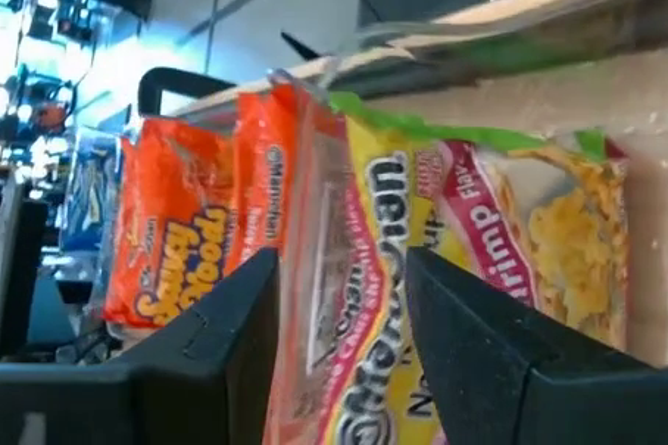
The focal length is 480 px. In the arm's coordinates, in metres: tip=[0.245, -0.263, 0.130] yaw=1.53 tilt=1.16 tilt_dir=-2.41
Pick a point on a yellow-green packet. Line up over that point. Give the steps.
Yellow-green packet: at (481, 254)
Going straight down, the gripper lands at: (637, 301)
Error right in the picture ≈ -0.007 m
Error up in the picture ≈ 0.011 m
Picture right, in the arm's axes = (cos(yaw), sin(yaw)) = (cos(1.53), sin(1.53)) = (0.041, 0.999)
Picture up, in the arm's axes = (-sin(yaw), cos(yaw)) = (-0.999, 0.041)
Move = error right * picture right + error up * picture up = -0.007 * (0.041, 0.999) + 0.011 * (-0.999, 0.041) = (-0.011, -0.007) m
Goal = tip + move = (0.245, -0.263) + (-0.011, -0.007) = (0.234, -0.270) m
Distance to move = sqrt((-0.011)^2 + (-0.007)^2) = 0.013 m
Lined up before the move (within 0.02 m)? 0.013 < 0.02, so yes
